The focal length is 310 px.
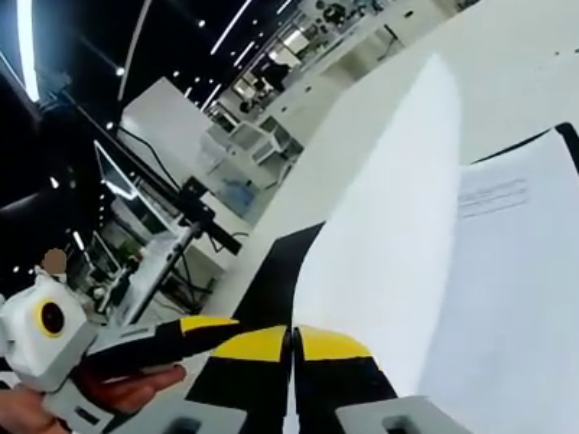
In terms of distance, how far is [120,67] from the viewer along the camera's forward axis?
3.345 m

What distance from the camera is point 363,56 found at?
9.761 feet

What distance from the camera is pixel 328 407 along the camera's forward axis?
0.068 meters

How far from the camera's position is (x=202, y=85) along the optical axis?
17.644 feet

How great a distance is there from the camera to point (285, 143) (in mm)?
3258

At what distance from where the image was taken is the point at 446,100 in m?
0.413

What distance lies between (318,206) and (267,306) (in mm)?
199

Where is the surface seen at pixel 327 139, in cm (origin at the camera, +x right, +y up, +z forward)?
(10.0, 20.6, 78.9)

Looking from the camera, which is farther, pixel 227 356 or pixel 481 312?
pixel 481 312

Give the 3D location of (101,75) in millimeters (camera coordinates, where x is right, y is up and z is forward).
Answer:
(-2539, 1865, 3218)

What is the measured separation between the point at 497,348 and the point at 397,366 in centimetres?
7.5

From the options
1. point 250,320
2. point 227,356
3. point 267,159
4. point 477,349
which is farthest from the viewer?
point 267,159

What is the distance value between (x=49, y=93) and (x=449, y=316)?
87.4cm

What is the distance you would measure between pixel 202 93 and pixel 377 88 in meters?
5.431

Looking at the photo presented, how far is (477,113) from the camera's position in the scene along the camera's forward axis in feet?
1.070

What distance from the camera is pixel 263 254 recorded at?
0.566m

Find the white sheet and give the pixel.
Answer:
[376, 263]

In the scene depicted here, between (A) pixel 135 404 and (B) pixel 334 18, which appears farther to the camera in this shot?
(B) pixel 334 18
